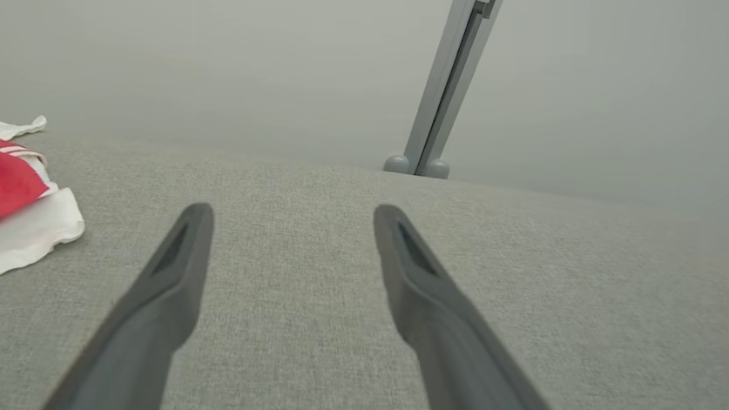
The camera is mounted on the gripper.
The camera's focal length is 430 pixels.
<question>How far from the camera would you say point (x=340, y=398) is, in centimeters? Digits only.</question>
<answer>19.6</answer>
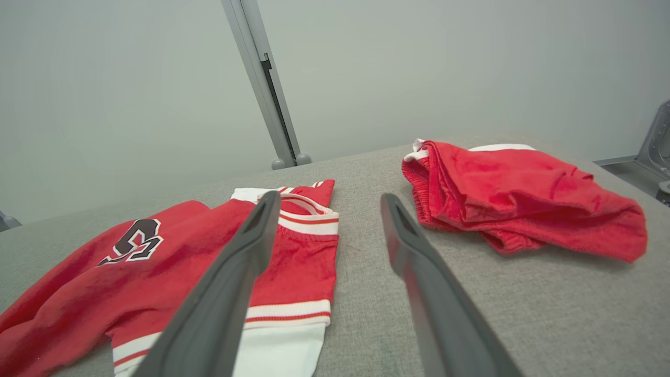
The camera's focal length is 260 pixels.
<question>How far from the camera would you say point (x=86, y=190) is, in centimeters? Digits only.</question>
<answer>73.9</answer>
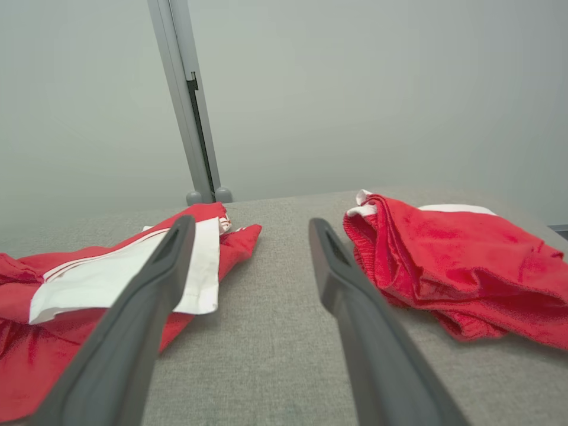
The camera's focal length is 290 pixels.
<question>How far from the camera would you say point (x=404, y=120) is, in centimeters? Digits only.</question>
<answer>62.0</answer>
